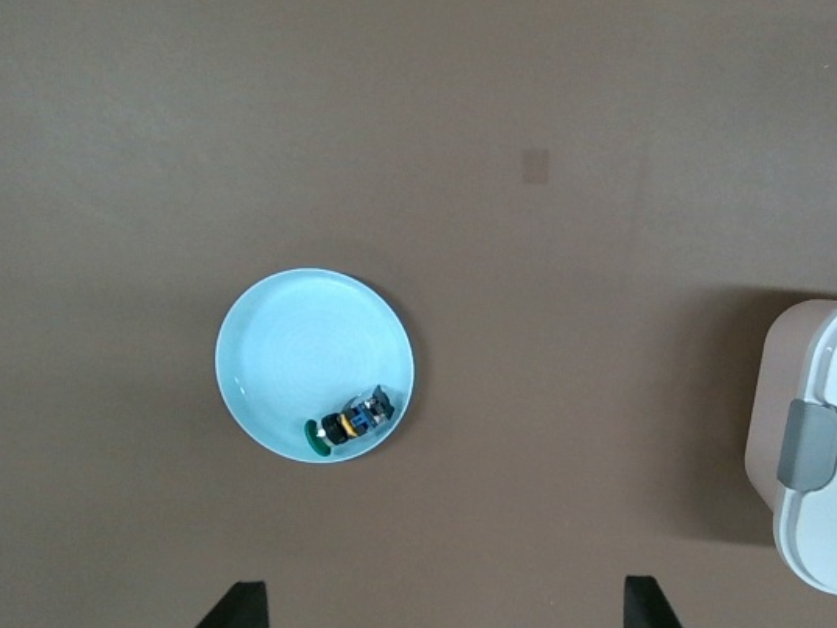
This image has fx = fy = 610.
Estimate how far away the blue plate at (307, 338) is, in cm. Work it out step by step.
Physical span ≈ 18.7 cm
Edge pixels: (215, 366), (413, 366)
Apparent span = 413 − 215 = 198 px
Distance from the camera = focal length × physical span / apparent span = 610 × 18.7 / 198 = 57.6 cm
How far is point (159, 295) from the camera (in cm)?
56.9
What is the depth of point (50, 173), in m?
0.550
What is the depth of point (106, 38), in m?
0.526
